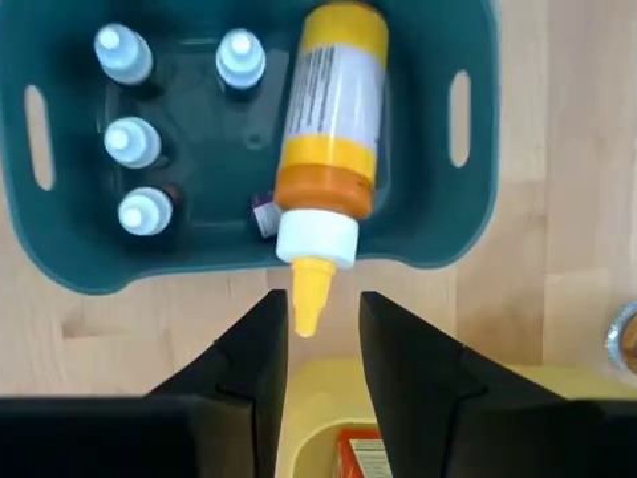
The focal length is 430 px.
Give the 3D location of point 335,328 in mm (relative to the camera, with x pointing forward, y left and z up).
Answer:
(211, -8, -43)

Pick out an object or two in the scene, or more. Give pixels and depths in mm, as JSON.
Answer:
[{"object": "teal bin", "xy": [64, 252], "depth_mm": 134}, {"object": "yellow squeeze bottle", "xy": [328, 113], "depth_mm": 146}]

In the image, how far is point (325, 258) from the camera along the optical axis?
0.141 meters

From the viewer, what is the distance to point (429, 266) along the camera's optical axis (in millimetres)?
154

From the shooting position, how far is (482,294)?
22.3 centimetres

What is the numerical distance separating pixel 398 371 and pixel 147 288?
145 mm

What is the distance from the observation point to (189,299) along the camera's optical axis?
19.6 cm

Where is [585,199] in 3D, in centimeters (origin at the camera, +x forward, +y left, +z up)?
(22.6, -13.4, 2.0)

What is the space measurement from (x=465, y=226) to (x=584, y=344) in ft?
0.440

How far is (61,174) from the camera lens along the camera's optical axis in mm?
146

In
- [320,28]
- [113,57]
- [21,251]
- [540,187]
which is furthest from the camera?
[540,187]

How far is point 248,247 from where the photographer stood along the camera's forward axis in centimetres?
18.7

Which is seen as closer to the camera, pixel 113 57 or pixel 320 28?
pixel 113 57

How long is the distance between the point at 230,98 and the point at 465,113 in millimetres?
109

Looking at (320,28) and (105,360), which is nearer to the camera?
(320,28)

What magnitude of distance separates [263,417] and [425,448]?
0.027 meters

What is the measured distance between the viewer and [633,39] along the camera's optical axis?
8.59 inches

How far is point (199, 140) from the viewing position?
7.23 inches
